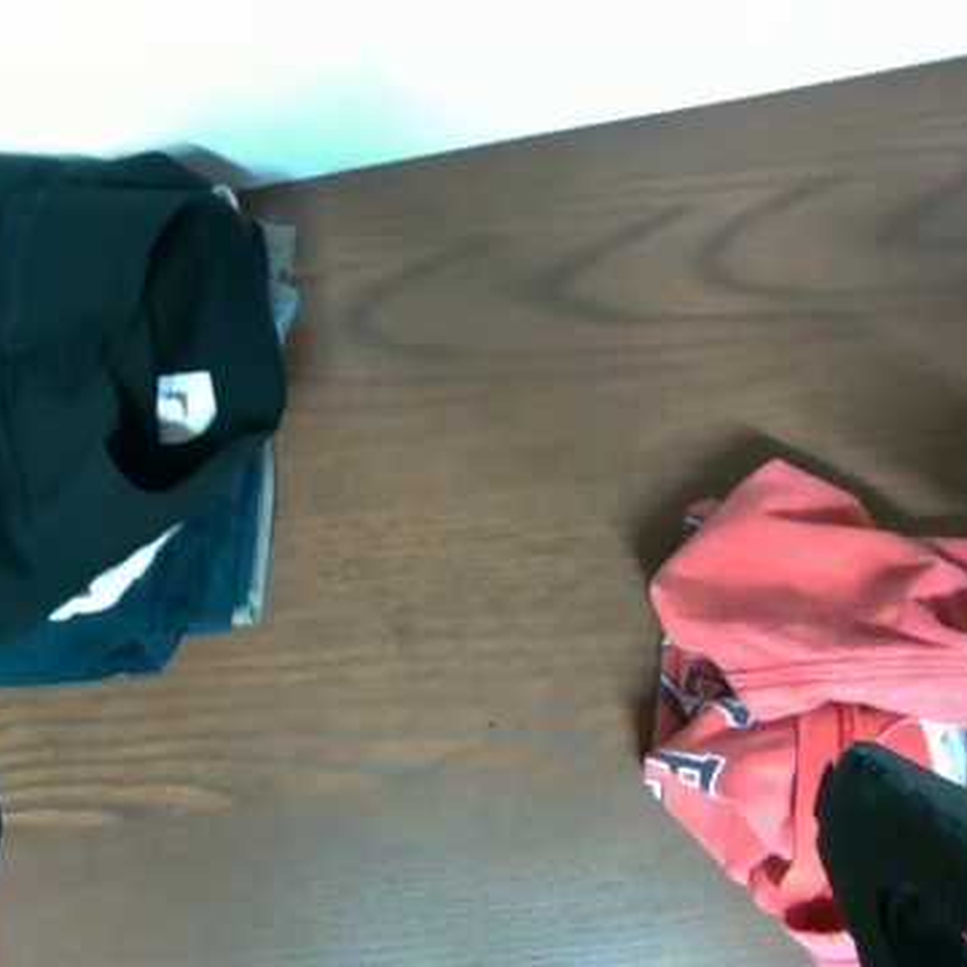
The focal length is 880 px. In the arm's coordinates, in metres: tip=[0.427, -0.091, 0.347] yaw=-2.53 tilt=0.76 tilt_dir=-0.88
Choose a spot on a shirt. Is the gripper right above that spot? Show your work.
Shirt: pixel (887, 670)
Going straight down, the gripper lands at: (460, 763)
Gap right in the picture ≈ 0.166 m
Gap up in the picture ≈ 0.036 m
Picture right, in the arm's axes = (cos(yaw), sin(yaw)) = (cos(-2.53), sin(-2.53)) = (-0.819, -0.574)
Picture up, in the arm's axes = (-sin(yaw), cos(yaw)) = (0.574, -0.819)
Move = gap right × picture right + gap up × picture up = 0.166 × (-0.819, -0.574) + 0.036 × (0.574, -0.819) = (-0.115, -0.125) m
Target = tip + move = (0.427, -0.091) + (-0.115, -0.125) = (0.312, -0.216) m
Length of the move = √((-0.115)² + (-0.125)²) = 0.170 m
Lined up (within 0.02 m)? 0.170 ≥ 0.02, so no
